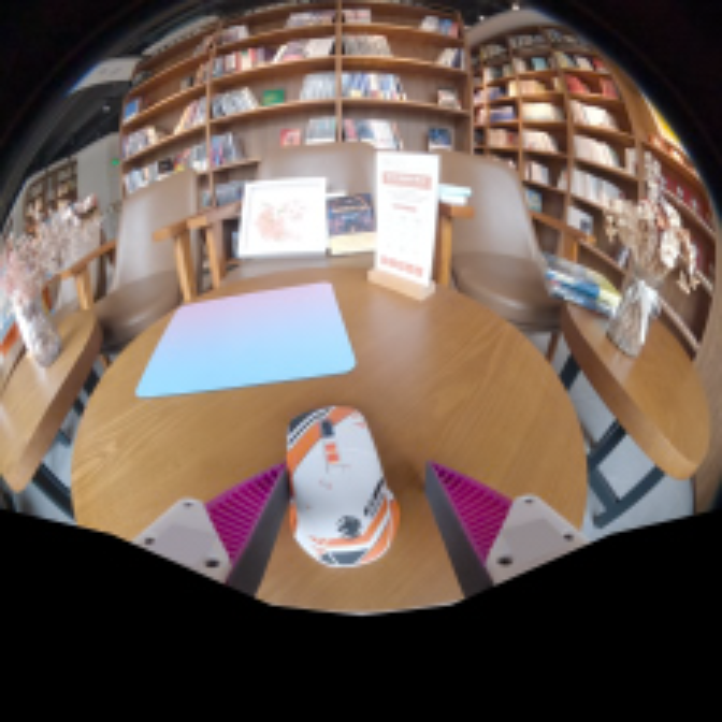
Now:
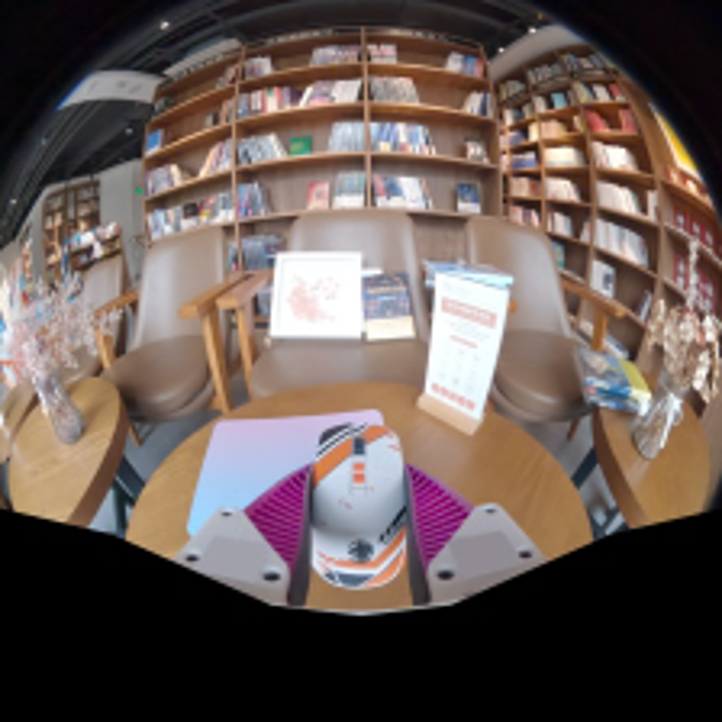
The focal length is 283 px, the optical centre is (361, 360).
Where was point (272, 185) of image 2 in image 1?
[245, 135]
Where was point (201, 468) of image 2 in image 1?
[158, 343]
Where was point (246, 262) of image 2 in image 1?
[219, 204]
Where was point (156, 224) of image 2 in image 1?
[132, 182]
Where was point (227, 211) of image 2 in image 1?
[201, 161]
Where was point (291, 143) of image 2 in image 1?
[264, 96]
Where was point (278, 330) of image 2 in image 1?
[246, 250]
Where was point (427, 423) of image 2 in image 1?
[377, 292]
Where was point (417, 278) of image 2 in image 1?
hidden
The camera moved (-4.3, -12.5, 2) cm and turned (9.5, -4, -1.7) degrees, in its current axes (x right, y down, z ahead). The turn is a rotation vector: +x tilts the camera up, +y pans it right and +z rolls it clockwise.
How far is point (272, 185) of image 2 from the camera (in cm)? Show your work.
In image 1: (245, 135)
Lens distortion: too large to triangulate
Depth: about 167.3 cm
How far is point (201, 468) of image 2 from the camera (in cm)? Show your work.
In image 1: (158, 343)
Lens distortion: too large to triangulate
Depth: about 32.2 cm
